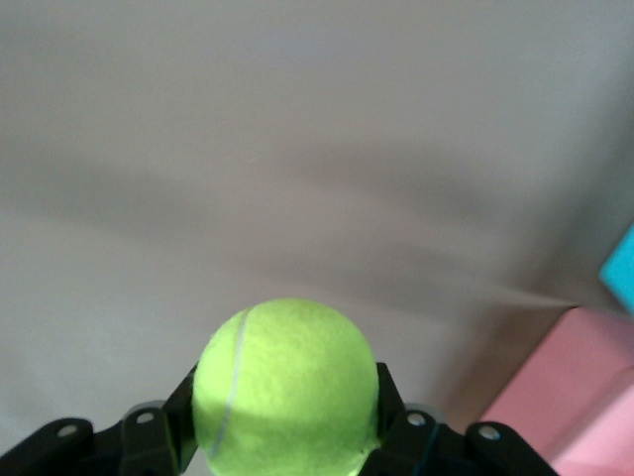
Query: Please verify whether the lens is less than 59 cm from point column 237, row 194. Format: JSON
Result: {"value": true}
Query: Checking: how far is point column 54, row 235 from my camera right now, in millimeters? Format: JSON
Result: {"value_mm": 393}
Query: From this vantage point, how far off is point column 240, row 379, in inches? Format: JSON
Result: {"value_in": 4.8}
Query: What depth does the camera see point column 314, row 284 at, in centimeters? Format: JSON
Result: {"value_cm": 40.4}
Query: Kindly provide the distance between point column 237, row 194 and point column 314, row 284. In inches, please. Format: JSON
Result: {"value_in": 4.8}
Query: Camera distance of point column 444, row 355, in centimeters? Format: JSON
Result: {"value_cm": 44.3}
